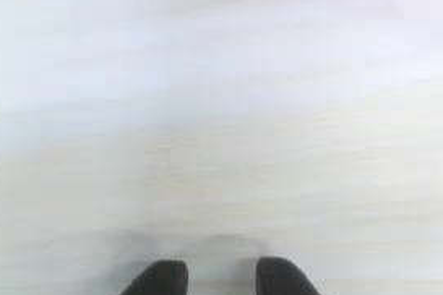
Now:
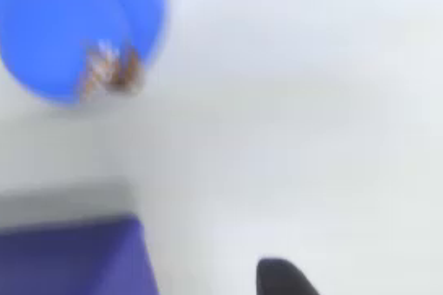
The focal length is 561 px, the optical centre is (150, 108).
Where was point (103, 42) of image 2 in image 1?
out of view
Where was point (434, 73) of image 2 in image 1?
out of view
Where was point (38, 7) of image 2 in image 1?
out of view
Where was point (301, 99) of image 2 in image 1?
out of view
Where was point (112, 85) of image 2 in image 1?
out of view
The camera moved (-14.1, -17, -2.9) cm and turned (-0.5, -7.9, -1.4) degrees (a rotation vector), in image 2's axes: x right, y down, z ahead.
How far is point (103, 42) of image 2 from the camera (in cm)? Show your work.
In image 1: out of view, so can't triangulate
Estimated depth ~ 22.6 cm
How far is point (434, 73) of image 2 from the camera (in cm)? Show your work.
In image 1: out of view, so can't triangulate
Estimated depth ~ 22.0 cm
